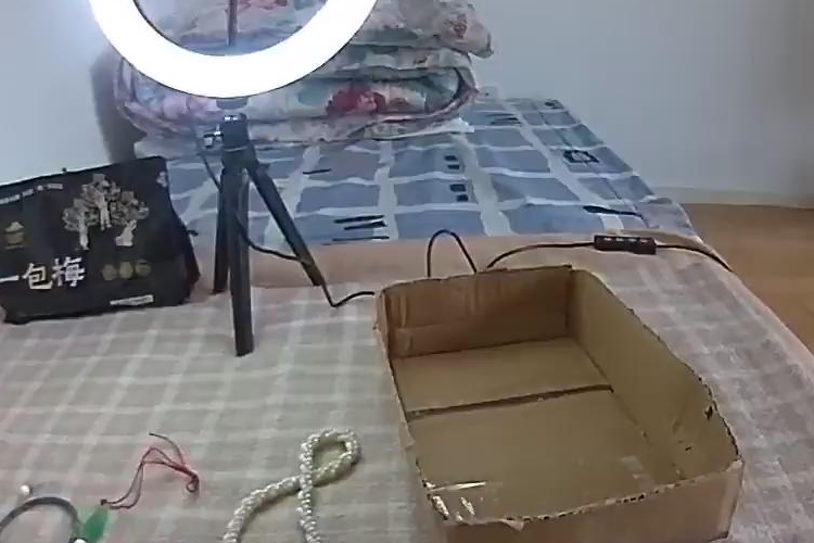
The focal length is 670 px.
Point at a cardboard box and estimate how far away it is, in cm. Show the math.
Position in the image: (571, 449)
Endpoints: (410, 453), (698, 377)
Apparent size = √((698 - 410)² + (453 - 377)²) = 298 px
Actual size ≈ 19.0 cm
Depth = focal length · actual size / apparent size = 670 · 19.0 / 298 = 42.7 cm
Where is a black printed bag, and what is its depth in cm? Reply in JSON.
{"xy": [71, 242], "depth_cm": 56.2}
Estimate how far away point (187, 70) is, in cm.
47.3
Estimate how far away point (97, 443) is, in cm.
42.5
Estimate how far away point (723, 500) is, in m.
0.335
